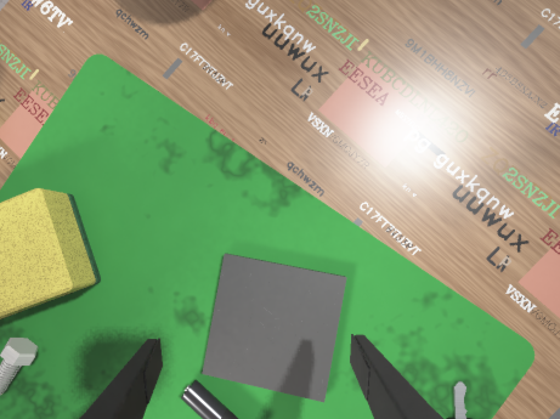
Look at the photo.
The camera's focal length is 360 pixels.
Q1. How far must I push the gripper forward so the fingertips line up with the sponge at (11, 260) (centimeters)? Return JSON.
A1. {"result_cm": 5.1}

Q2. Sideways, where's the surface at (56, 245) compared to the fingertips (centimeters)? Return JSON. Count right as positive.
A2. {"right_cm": -11.6}

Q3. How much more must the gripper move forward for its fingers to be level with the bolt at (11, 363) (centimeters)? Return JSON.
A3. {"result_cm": 4.9}

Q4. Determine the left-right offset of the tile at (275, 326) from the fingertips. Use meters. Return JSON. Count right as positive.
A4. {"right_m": 0.013}

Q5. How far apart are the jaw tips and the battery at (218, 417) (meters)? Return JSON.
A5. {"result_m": 0.079}

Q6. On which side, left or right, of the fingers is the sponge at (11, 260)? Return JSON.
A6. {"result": "left"}

